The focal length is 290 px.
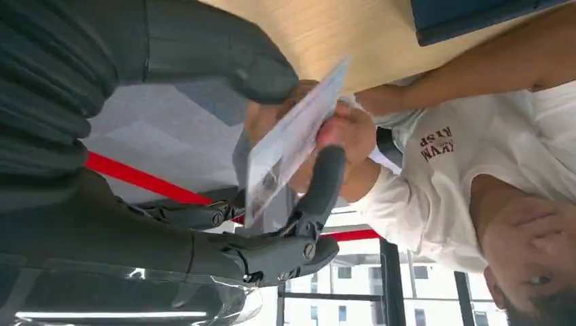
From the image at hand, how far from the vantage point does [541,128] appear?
1.633 ft

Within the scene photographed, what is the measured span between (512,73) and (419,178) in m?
0.280

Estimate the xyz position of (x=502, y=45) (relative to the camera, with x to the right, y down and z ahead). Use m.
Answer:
(0.338, -0.188, 0.459)

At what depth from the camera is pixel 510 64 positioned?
17.93 inches

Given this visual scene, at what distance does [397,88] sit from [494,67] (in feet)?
0.587

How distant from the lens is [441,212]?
0.628m

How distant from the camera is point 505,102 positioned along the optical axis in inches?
23.80

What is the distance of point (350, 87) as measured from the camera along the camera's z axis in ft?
2.024

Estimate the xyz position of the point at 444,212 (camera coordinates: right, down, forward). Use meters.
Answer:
(0.334, 0.101, 0.625)

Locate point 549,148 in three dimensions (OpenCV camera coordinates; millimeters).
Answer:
(440, -28, 490)

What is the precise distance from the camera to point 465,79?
0.509 metres

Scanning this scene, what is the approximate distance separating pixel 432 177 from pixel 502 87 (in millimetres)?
233

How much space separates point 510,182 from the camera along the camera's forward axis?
0.557 metres

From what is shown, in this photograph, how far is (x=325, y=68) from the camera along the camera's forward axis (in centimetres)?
55.3

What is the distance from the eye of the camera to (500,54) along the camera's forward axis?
46.1 centimetres
